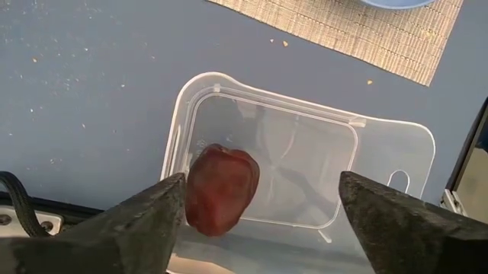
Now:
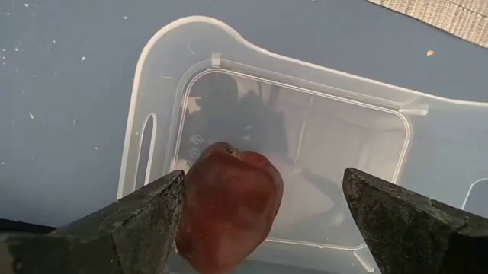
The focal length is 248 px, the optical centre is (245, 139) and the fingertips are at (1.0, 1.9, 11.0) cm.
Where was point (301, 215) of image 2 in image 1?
[277, 200]
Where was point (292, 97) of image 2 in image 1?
[268, 112]
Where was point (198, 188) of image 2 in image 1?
[200, 174]
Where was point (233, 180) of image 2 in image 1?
[223, 167]
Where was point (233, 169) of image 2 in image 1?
[223, 160]
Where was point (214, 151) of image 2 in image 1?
[210, 149]
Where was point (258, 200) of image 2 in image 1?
[240, 180]
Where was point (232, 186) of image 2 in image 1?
[223, 171]
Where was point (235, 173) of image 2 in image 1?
[225, 163]
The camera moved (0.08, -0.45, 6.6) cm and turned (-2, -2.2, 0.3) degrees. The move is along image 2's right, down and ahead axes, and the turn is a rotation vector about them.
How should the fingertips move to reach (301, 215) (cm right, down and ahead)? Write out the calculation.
Match in image 1: (277, 200)
Lens distortion: small
With the camera's turn undone = (277, 200) rotated by (2, 2.2, -0.3) degrees = (287, 191)
Shift in y = 191 - 215 = -24 px
Pixels from centre = 191 - 139 = 52 px
Depth = (focal length * move down - pixels from centre * move ahead) / shift = (248 * (-0.45) - 52 * 6.6) / (-24) = (-111.6 - 343.2) / (-24) = -454.8 / (-24) = 18.9 cm
Right of the camera = (x - centre x) * depth / focal length = (301 - 245) * 18.9 / 248 = 4.3 cm
Down from the camera = (y - centre y) * depth / focal length = (215 - 139) * 18.9 / 248 = 5.8 cm
Offset = (right, down, depth) - fingertips = (4.3, 5.8, 18.9) - (1.0, 1.9, 11.0) = (3.3, 3.9, 7.9) cm
If I closed now, would that point be between the fingertips? no
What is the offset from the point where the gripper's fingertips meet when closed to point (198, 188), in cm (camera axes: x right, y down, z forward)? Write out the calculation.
Match in image 1: (200, 174)
Lens distortion: small
With the camera's turn undone = (200, 174) rotated by (2, 2.2, -0.3) degrees = (210, 165)
Shift in y = 165 - 188 = -23 px
Pixels from centre = 165 - 139 = 26 px
Depth = (focal length * move down - pixels from centre * move ahead) / shift = (248 * (-0.45) - 26 * 6.6) / (-23) = (-111.6 - 171.6) / (-23) = -283.2 / (-23) = 12.3 cm
Right of the camera = (x - centre x) * depth / focal length = (198 - 245) * 12.3 / 248 = -2.3 cm
Down from the camera = (y - centre y) * depth / focal length = (188 - 139) * 12.3 / 248 = 2.4 cm
Offset = (right, down, depth) - fingertips = (-2.3, 2.4, 12.3) - (1.0, 1.9, 11.0) = (-3.3, 0.5, 1.3) cm
If I closed now, would that point be between the fingertips? maybe
